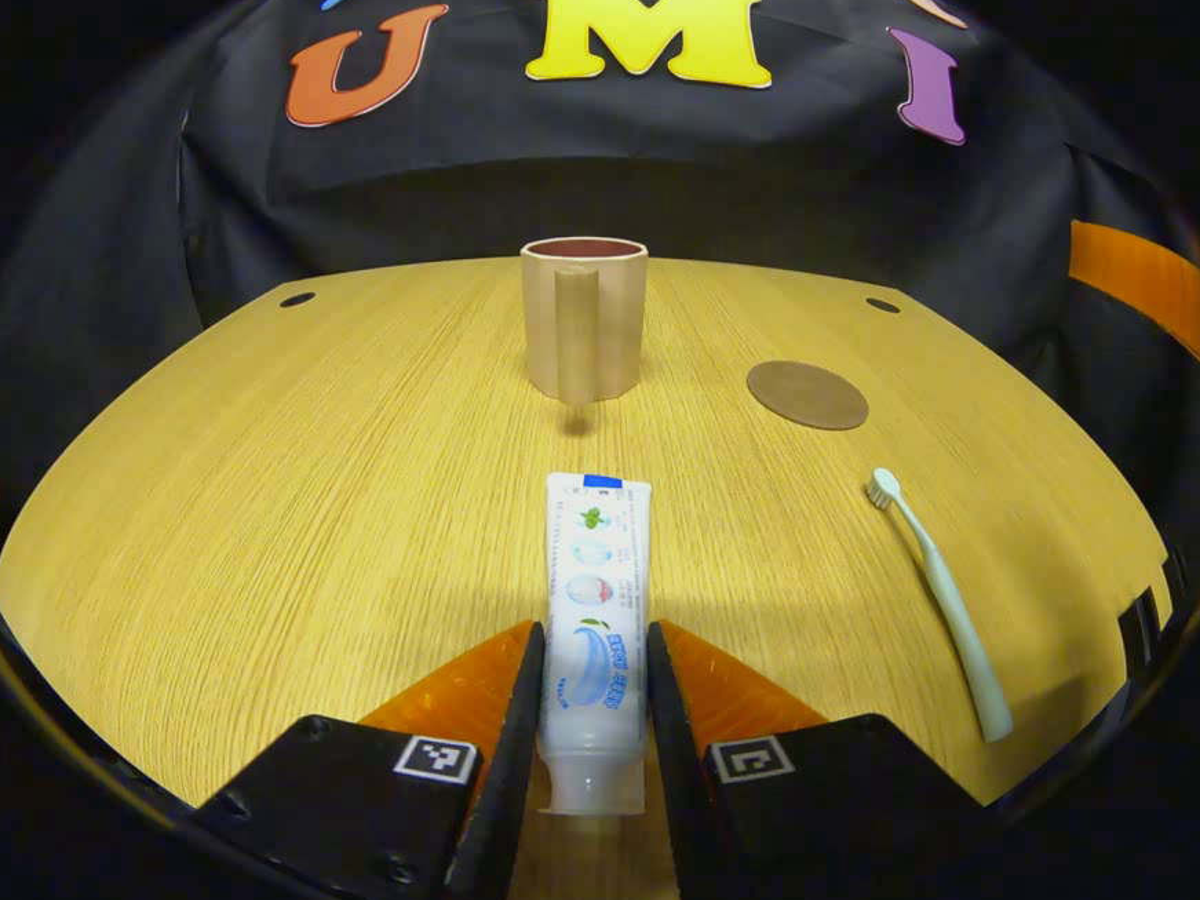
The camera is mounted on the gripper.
the beige cup at (584,274) how wide
Measure in cm.
Answer: 6.7 cm.
What's the camera depth reading for the toothbrush at (885,488) in cm?
Answer: 19.0 cm.
Which one is more distant from the lens: the beige cup at (584,274) or the toothpaste at (597,505)?
Answer: The beige cup.
If I'm looking through this camera, how far away is the round brown coaster at (805,392) in cm?
Answer: 28.3 cm.
